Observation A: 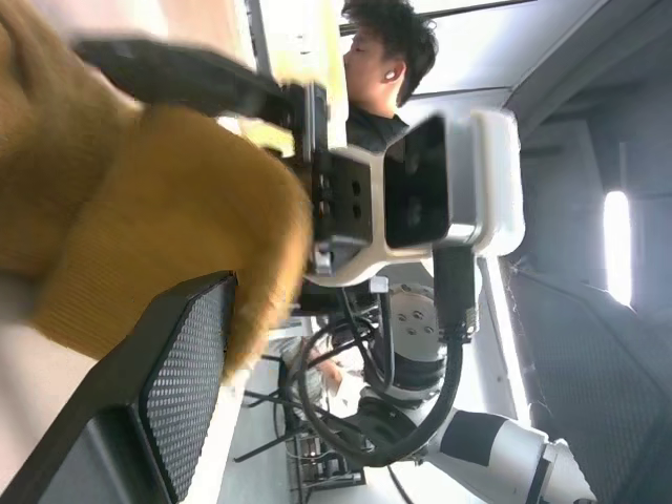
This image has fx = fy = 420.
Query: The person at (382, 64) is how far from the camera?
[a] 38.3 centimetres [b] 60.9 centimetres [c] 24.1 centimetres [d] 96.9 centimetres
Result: d
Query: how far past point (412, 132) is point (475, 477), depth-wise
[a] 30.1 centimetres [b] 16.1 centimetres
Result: b
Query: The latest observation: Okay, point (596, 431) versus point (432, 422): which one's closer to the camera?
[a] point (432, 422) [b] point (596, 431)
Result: b
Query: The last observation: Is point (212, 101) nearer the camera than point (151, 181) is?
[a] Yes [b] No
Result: b
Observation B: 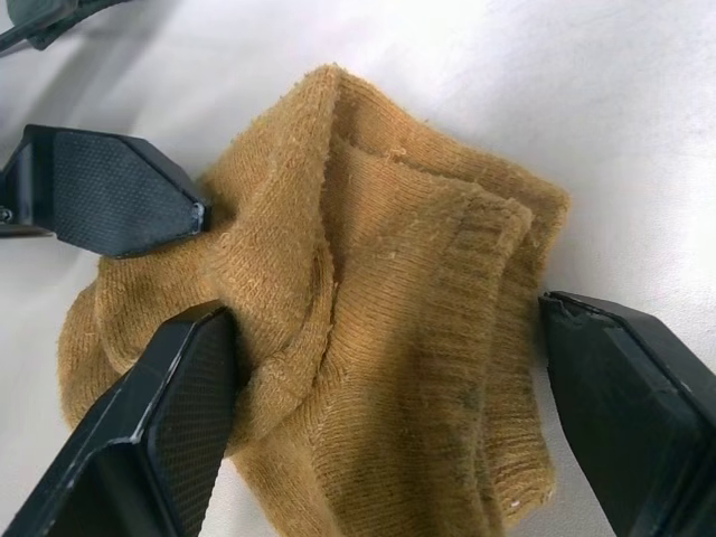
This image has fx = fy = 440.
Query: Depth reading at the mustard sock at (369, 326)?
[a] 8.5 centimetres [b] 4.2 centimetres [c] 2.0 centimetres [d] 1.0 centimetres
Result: a
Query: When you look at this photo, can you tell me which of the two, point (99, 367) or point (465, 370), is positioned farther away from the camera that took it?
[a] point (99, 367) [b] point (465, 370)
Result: a
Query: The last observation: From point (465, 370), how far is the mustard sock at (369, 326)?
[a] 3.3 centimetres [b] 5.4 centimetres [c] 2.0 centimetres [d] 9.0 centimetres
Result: c
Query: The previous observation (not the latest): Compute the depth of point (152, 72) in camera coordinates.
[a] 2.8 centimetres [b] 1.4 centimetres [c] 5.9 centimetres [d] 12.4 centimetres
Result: d
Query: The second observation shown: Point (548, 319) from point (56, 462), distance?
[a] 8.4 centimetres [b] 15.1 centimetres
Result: a
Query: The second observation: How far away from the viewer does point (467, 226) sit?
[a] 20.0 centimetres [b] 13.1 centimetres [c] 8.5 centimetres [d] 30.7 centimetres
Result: c
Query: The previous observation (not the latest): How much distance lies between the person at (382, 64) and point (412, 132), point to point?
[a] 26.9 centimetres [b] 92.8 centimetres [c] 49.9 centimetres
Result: b
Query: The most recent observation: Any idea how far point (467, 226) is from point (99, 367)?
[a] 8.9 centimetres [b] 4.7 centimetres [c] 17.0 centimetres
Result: a
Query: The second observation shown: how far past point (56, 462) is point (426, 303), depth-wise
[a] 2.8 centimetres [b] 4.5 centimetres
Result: a
